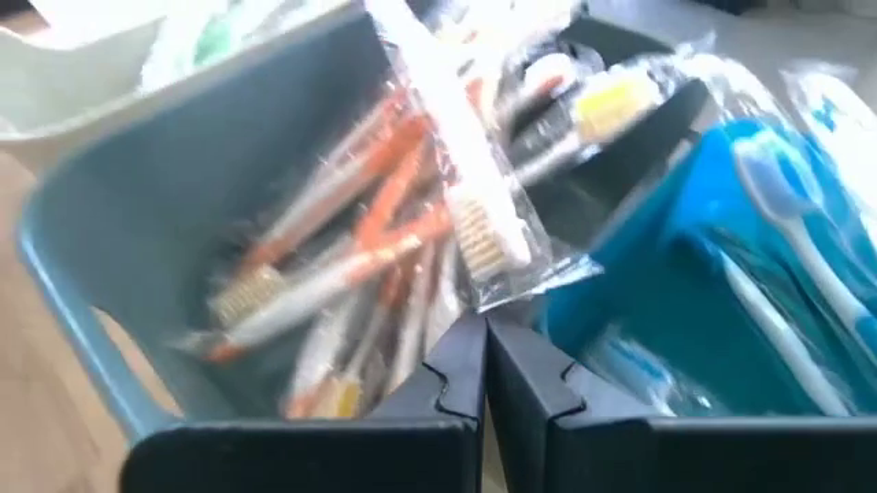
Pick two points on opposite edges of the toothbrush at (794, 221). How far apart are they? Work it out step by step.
Physical size ≈ 6.5 cm
Edges: (755, 140), (847, 331)
Apparent size = √((847 - 755)² + (331 - 140)²) = 212 px
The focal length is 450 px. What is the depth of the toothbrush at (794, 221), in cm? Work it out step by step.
Depth = focal length × physical size / apparent size = 450 × 6.5 / 212 = 13.8 cm
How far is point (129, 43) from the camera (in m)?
0.252
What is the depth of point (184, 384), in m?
0.142
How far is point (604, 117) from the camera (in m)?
0.143
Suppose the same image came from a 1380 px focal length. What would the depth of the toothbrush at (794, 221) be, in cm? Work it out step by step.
Depth = focal length × physical size / apparent size = 1380 × 6.5 / 212 = 42.3 cm
